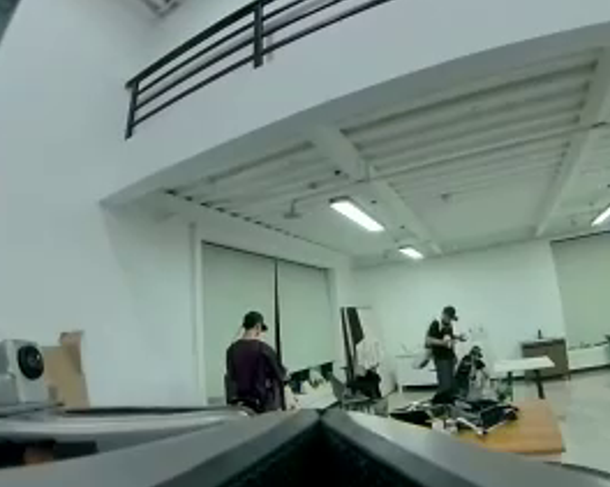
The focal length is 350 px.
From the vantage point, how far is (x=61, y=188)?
103.42 inches

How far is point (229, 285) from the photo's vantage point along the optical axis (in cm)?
461.1

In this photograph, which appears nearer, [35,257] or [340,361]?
[35,257]

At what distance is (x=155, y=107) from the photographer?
3.052m

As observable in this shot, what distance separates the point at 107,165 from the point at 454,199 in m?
3.923

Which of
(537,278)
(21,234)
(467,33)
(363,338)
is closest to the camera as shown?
(467,33)

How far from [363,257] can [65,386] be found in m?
5.781

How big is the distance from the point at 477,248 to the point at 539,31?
5470 mm

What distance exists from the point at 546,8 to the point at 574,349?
6.187 metres

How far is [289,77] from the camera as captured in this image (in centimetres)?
199.1

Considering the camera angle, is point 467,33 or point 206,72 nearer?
point 467,33

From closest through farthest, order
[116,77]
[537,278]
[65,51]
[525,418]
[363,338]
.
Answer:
[525,418] → [65,51] → [116,77] → [537,278] → [363,338]

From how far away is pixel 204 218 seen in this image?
409.5cm

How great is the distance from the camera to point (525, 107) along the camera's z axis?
2.264 metres

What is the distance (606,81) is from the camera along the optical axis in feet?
5.450

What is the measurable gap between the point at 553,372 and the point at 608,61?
5.547 meters

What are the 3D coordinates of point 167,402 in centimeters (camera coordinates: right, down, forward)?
(-137.0, 156.6, 319.2)

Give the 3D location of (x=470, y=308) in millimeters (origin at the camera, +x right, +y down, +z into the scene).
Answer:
(3072, 1219, 6041)

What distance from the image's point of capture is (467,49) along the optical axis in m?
1.460

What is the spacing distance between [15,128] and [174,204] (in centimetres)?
171.4

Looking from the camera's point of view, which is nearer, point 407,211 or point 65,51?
point 65,51

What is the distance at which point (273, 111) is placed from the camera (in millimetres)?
2007

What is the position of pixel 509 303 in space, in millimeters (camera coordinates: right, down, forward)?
(3711, 1107, 5704)
